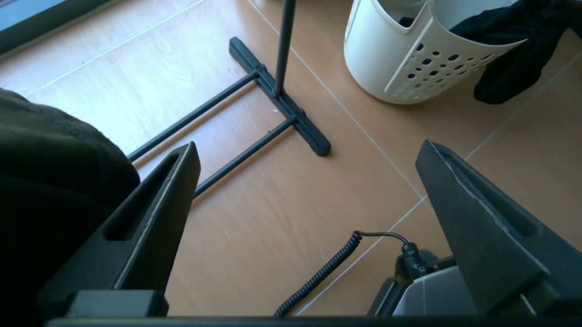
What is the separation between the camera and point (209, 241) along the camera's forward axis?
2.422ft

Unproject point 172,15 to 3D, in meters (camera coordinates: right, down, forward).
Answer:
(-0.359, -0.460, 0.912)

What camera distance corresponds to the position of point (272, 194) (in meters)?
0.772

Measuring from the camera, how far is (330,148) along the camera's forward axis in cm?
80.8

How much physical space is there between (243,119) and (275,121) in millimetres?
91

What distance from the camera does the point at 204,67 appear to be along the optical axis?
0.870m

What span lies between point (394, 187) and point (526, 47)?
0.405 m

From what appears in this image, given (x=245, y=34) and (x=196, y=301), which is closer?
(x=196, y=301)

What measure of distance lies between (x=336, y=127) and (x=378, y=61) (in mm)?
206

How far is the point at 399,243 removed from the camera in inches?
29.07

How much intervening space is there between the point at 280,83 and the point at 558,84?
84.4cm

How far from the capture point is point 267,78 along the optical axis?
0.838m

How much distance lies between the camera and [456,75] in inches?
24.94

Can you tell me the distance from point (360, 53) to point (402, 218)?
0.439 m

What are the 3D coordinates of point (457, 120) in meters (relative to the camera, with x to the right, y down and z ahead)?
(0.485, -0.124, 0.840)

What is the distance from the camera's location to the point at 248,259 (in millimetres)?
727

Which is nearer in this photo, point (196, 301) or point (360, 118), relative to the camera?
point (196, 301)

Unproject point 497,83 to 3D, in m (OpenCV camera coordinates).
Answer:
(0.460, -0.177, 0.641)

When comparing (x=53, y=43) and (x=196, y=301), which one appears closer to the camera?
(x=196, y=301)

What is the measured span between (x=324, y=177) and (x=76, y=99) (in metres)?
0.730

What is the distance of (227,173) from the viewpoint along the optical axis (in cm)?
77.9
